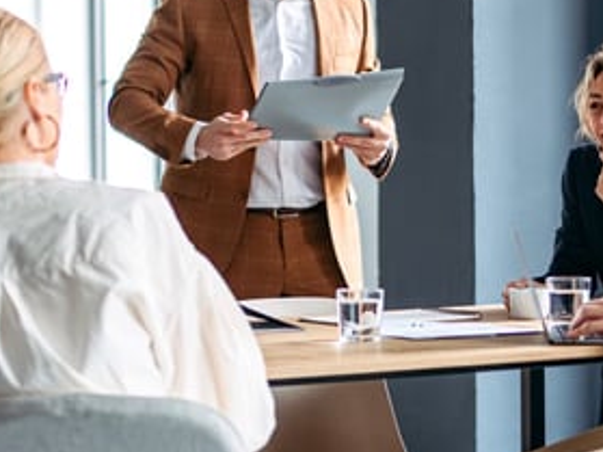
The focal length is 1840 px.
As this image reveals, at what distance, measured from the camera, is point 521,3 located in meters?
4.87

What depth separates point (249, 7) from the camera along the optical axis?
367 cm

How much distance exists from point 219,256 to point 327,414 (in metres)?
0.43

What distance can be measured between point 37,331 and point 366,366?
2.08 feet

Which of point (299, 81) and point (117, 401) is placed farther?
point (299, 81)

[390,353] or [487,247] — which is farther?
[487,247]

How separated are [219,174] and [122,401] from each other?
5.69 feet

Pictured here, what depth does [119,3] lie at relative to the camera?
763cm

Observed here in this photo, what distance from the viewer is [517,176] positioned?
491cm

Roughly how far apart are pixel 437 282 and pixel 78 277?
303cm

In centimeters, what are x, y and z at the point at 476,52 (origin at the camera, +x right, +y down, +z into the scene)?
(45, -45, 478)

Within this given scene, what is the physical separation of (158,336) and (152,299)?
4cm

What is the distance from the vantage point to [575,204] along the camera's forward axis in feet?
11.1

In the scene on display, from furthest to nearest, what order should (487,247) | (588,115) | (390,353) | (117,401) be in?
(487,247), (588,115), (390,353), (117,401)

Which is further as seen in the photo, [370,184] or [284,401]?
[370,184]

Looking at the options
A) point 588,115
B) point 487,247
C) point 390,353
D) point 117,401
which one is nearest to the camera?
point 117,401

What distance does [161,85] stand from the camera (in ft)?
12.2

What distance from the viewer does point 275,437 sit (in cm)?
337

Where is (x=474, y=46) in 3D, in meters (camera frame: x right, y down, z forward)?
(0.45, -0.46, 4.78)

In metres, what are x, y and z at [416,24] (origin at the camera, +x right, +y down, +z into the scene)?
(0.31, -0.54, 4.97)

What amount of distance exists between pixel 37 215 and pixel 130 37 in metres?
5.63

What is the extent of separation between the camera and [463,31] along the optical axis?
4803 millimetres

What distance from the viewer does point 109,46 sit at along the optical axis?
7.67 m
